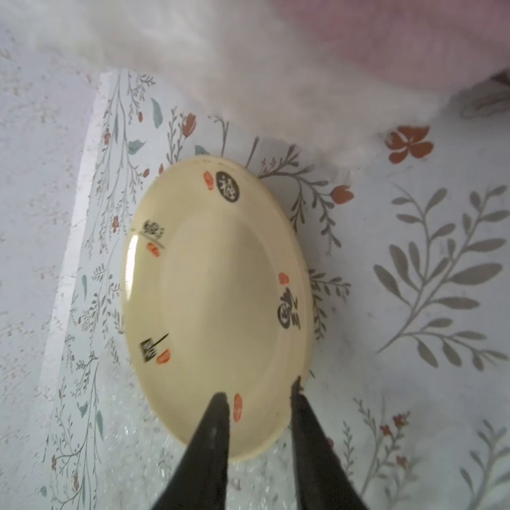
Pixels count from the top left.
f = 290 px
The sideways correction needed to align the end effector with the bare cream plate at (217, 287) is 2.6 centimetres to the left.
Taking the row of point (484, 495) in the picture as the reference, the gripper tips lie above it.
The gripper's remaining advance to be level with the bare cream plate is 7.6 centimetres.
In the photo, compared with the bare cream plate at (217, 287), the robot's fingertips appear lower.
